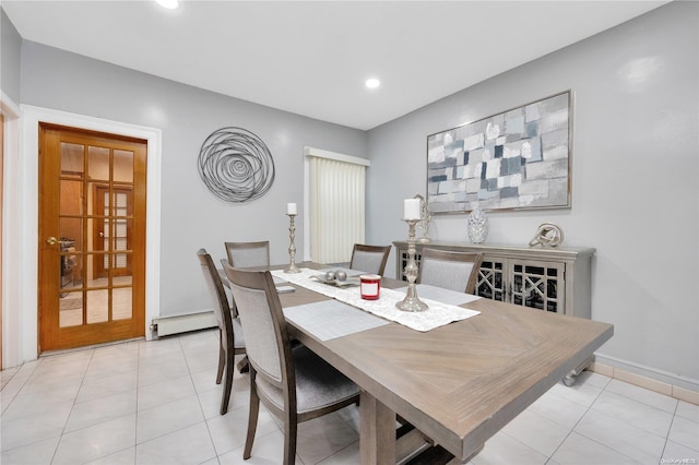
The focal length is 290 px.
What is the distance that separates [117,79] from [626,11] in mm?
4064

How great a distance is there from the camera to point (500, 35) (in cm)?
223

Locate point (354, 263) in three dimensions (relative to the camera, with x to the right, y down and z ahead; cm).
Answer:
(5, 30, 283)

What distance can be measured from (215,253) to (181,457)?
208 cm

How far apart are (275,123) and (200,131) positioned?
0.88 m

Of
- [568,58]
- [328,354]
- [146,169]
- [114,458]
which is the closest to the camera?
[328,354]

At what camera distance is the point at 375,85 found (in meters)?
3.01

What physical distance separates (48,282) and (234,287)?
7.87ft

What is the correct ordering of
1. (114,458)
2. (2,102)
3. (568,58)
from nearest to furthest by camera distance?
(114,458) → (2,102) → (568,58)

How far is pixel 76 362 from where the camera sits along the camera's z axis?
93.3 inches

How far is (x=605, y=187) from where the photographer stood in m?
2.19

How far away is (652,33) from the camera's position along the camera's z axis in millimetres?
1984

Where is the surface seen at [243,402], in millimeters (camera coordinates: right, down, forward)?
(-685, 1093, 1886)

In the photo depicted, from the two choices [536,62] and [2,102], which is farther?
[536,62]

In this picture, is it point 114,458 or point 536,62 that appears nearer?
point 114,458

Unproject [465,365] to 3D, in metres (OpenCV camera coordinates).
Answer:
(0.34, 0.39, 0.85)

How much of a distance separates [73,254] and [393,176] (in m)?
3.49

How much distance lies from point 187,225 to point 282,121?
1.67 meters

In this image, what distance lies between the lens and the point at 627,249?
2094 millimetres

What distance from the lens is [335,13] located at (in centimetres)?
200

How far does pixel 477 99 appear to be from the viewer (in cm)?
297

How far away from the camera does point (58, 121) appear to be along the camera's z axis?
95.3 inches

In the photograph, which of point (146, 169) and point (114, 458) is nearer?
point (114, 458)
